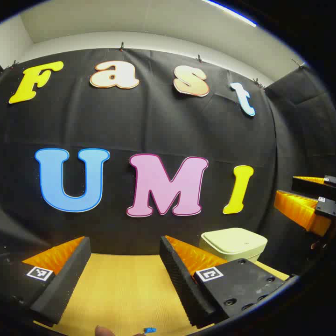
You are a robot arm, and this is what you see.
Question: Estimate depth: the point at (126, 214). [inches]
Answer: 23.7 in

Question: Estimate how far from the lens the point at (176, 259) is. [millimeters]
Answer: 102 mm

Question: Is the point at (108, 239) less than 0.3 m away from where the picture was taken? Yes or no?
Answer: no

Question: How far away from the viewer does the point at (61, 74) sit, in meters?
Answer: 0.467 m

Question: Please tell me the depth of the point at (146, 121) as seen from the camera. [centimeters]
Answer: 60.7 cm

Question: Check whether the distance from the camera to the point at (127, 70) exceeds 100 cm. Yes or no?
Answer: no

